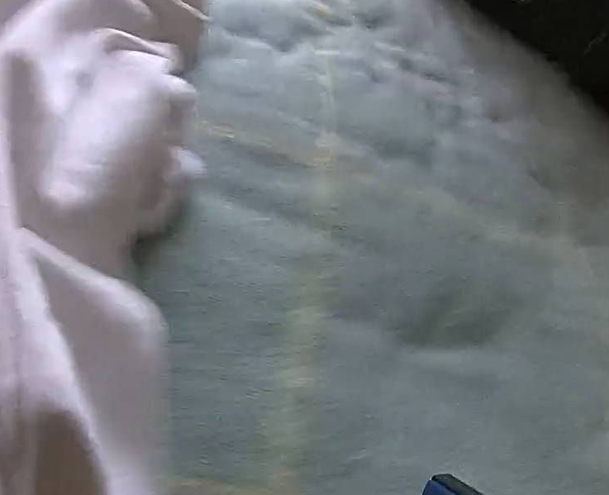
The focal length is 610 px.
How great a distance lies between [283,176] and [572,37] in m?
0.365

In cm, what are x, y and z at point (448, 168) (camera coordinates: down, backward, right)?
(-4.2, -31.2, 7.4)

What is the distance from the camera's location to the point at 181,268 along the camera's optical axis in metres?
0.208

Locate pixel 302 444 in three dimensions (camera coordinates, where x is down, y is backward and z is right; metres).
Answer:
(0.061, -0.185, 0.000)

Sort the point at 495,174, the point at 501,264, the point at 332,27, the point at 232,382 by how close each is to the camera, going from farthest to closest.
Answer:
1. the point at 332,27
2. the point at 495,174
3. the point at 501,264
4. the point at 232,382

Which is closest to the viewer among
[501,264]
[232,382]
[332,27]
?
[232,382]

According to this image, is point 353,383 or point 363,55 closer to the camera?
point 353,383

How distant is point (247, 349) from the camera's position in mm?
199

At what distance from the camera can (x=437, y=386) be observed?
22.0 centimetres

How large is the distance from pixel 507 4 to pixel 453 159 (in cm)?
26.6

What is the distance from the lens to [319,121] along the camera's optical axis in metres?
0.293

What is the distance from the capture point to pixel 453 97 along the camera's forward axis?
1.205ft

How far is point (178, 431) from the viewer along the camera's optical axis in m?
0.172

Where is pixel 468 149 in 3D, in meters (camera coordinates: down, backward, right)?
(-0.056, -0.333, 0.092)

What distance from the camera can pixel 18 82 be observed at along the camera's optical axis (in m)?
0.151

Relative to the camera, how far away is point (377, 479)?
187 mm

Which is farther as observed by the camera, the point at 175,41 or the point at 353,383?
the point at 175,41

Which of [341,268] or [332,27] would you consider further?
[332,27]

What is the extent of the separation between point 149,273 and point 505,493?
5.83 inches

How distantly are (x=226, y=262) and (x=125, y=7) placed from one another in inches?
4.81

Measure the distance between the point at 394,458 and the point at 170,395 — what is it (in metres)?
0.077

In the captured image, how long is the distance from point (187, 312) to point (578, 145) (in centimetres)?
32.5

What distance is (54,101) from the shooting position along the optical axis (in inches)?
6.35
